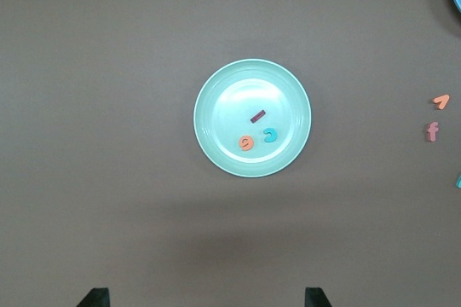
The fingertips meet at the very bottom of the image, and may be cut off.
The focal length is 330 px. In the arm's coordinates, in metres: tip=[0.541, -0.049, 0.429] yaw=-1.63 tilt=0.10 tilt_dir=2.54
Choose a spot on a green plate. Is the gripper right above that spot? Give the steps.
Green plate: pixel (252, 107)
Going straight down, the gripper lands at: (235, 164)
Offset right in the image ≈ 0.031 m
Offset up in the image ≈ 0.098 m
Image right, in the arm's axes = (cos(yaw), sin(yaw)) = (cos(-1.63), sin(-1.63)) = (-0.059, -0.998)
Image up, in the arm's axes = (-sin(yaw), cos(yaw)) = (0.998, -0.059)
Move = offset right × image right + offset up × image up = 0.031 × (-0.059, -0.998) + 0.098 × (0.998, -0.059) = (0.096, -0.037) m
Target = tip + move = (0.541, -0.049) + (0.096, -0.037) = (0.637, -0.086) m
Distance to move = √(0.096² + (-0.037)²) = 0.103 m
Lined up (within 0.02 m)? 0.103 ≥ 0.02, so no
